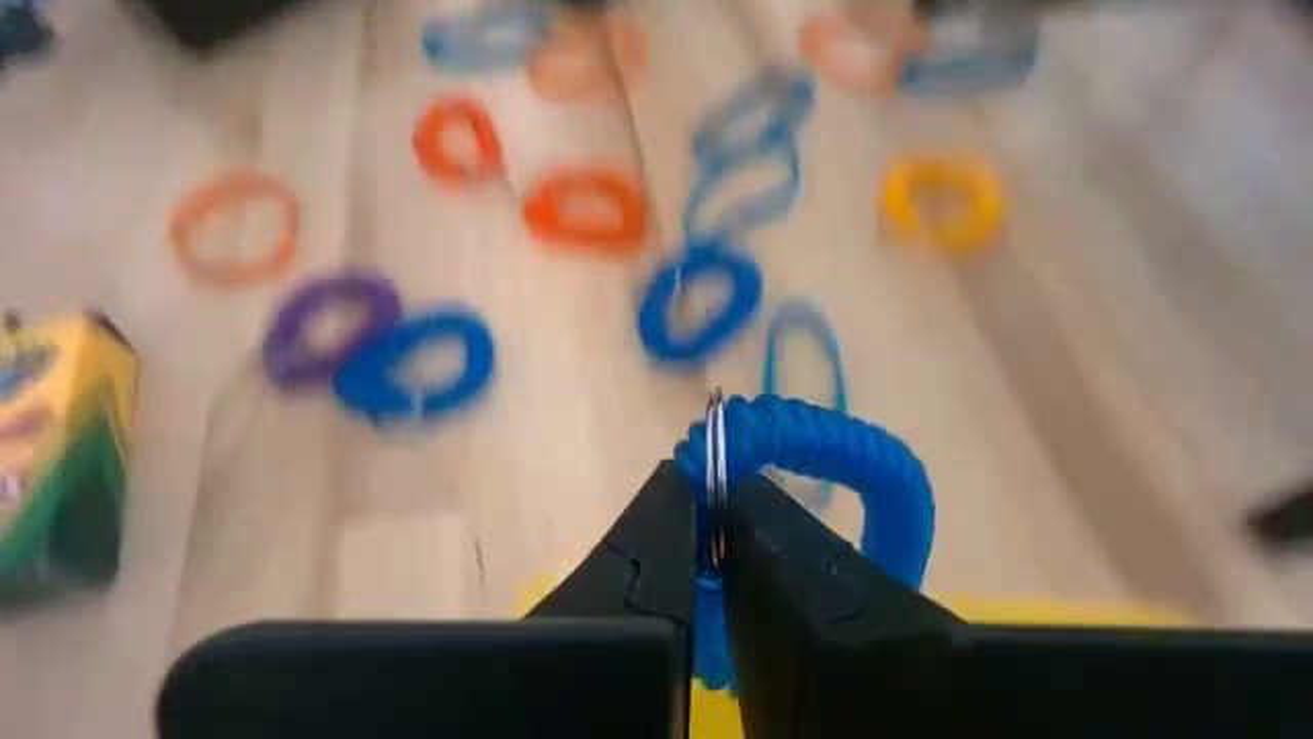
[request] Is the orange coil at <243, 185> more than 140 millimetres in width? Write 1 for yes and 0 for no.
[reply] 0
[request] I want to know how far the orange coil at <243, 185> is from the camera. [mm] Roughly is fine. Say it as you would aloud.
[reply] three hundred thirteen millimetres
